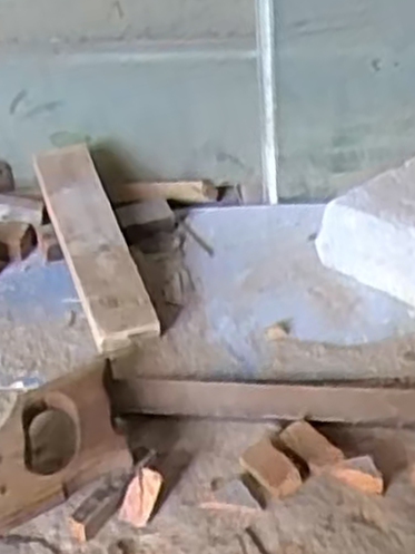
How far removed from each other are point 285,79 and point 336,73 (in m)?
0.051

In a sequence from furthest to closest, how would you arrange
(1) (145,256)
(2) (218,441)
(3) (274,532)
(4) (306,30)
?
1. (4) (306,30)
2. (1) (145,256)
3. (2) (218,441)
4. (3) (274,532)

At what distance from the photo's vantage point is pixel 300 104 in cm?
84.4

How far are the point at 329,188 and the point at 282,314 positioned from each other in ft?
0.587

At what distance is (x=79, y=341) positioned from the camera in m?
0.693

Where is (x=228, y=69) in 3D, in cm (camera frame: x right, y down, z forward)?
(2.0, -19.9, 84.8)

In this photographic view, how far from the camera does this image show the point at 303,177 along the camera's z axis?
84.1cm

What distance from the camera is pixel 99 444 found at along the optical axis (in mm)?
566

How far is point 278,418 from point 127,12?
427mm

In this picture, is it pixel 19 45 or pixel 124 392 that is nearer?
pixel 124 392

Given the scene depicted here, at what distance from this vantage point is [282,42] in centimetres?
83.9

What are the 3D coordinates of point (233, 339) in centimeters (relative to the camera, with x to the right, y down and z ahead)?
(2.0, 5.1, 69.8)

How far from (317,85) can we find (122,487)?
1.503 ft

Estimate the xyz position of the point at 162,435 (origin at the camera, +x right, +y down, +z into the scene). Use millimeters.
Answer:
(-33, 117, 625)

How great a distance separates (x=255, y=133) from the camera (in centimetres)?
84.9

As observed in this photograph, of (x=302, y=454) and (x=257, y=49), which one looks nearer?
(x=302, y=454)

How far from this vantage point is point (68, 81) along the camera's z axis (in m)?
0.826

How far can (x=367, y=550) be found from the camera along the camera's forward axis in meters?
0.559

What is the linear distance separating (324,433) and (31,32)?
0.470 metres

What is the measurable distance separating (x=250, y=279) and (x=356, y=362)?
0.403 feet

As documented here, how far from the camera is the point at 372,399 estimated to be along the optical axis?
0.639m

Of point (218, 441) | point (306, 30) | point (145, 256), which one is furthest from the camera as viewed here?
point (306, 30)

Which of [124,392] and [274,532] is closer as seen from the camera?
[274,532]
